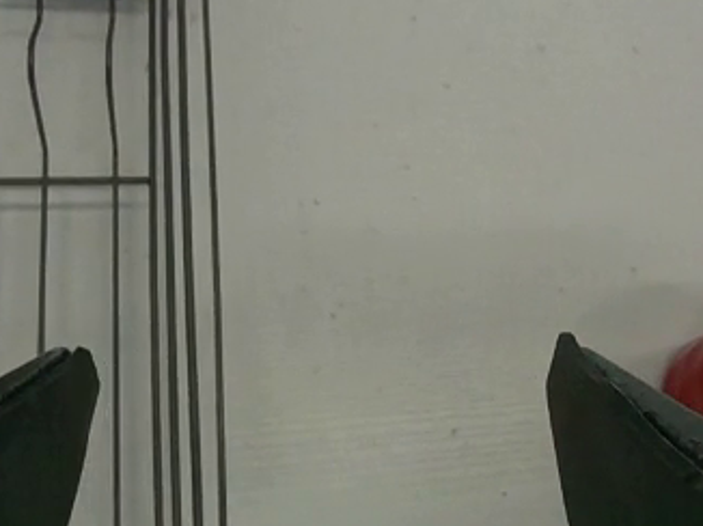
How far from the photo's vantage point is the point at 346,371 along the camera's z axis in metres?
0.387

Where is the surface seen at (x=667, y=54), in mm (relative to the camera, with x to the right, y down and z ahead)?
(184, -121, 488)

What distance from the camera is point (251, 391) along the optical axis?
37.7 centimetres

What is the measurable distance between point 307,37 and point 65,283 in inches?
7.06

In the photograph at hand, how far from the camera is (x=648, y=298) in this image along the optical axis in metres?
0.430

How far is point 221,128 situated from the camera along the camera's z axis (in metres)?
0.419

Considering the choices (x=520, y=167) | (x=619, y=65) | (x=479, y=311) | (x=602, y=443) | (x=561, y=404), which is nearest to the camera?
(x=602, y=443)

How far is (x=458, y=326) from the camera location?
405mm

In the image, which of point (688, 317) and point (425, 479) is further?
point (688, 317)

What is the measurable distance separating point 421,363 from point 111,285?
0.483ft

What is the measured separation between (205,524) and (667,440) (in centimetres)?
28.9

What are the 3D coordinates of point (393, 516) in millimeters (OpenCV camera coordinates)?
(19, 112, 369)

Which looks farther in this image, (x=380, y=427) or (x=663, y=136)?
(x=663, y=136)

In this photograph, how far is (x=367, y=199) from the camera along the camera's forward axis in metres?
0.420

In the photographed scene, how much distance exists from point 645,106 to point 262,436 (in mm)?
282

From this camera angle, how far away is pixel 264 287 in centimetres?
39.4

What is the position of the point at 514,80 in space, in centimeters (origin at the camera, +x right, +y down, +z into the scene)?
(8.9, -10.0, 46.2)

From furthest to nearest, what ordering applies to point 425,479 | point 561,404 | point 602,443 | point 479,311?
point 479,311 > point 425,479 > point 561,404 > point 602,443

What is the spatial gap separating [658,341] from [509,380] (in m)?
0.084

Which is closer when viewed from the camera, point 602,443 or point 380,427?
point 602,443

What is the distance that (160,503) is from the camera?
35.3 centimetres

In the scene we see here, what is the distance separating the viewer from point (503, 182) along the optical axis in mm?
438

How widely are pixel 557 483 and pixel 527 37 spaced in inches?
9.64
